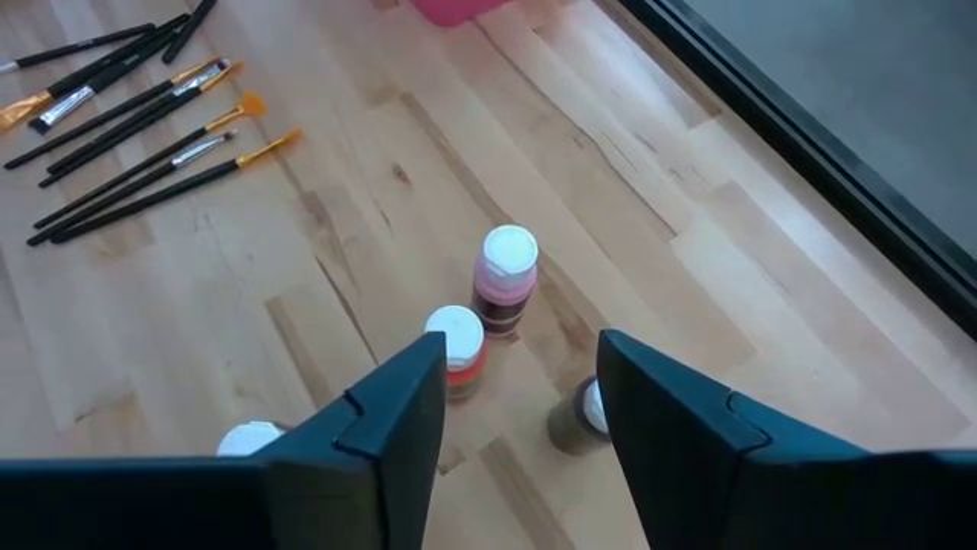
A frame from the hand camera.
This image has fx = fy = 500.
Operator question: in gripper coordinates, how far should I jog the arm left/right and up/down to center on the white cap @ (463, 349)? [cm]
Go 2 centimeters left and 5 centimeters down.

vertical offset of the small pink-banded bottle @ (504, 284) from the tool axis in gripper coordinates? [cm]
Shift 4 centimeters down.

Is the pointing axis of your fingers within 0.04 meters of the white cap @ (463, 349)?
Nope.

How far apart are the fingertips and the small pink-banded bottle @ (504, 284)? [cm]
I estimate 14 centimeters.

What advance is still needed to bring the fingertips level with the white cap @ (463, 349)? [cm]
The white cap @ (463, 349): 10 centimeters.

